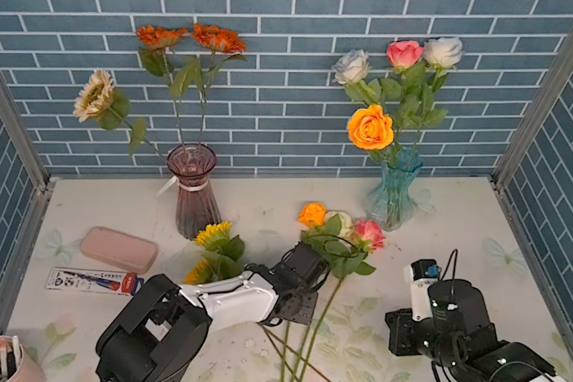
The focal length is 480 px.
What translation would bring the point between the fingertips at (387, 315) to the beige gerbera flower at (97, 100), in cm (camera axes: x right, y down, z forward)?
-47.9, -35.5, -7.3
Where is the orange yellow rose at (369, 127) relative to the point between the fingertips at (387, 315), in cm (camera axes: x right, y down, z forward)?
-3.5, -32.4, -1.2
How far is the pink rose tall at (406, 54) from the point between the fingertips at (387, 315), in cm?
50.8
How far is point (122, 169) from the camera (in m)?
1.262
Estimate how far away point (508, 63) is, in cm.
102.7
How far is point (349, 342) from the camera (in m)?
0.951
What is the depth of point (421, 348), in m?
0.709
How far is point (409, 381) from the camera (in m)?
0.904
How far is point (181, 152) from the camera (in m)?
0.992
